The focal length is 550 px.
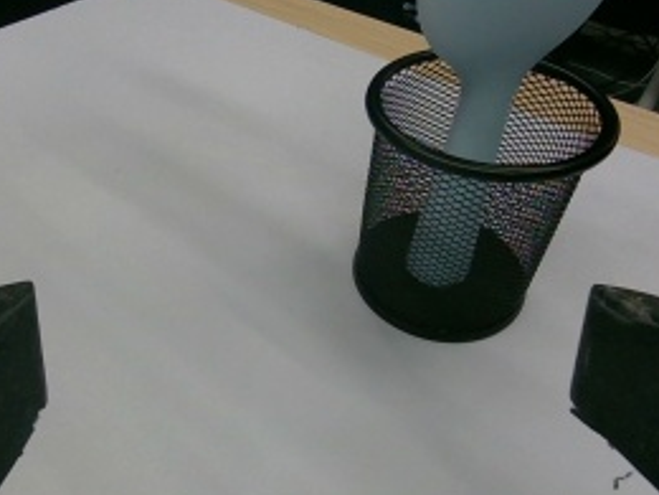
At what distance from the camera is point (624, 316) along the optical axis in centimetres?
7.7

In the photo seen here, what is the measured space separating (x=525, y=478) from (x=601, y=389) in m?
0.156

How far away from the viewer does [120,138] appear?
35.4cm

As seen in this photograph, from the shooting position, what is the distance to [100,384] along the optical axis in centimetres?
22.7

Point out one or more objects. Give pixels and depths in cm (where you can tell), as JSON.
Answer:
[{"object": "black mesh cup", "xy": [477, 201]}, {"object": "pale blue hairbrush", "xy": [482, 49], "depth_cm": 19.3}]

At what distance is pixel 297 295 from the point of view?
0.889 feet

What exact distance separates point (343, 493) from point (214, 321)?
9.7 centimetres

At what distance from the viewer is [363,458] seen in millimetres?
215

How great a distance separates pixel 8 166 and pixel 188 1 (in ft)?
0.874

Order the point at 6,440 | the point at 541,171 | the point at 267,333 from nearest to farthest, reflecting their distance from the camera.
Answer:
the point at 6,440, the point at 541,171, the point at 267,333

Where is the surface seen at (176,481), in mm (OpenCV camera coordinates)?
(-58, 89, 201)

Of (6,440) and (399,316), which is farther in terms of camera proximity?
(399,316)

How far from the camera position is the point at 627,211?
330mm

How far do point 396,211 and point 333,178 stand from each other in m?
0.120

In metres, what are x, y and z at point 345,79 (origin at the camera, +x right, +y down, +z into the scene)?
(0.011, -0.125, 0.422)

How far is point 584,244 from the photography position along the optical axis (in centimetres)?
30.9

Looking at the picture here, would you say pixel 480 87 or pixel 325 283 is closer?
pixel 480 87

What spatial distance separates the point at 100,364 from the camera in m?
0.234
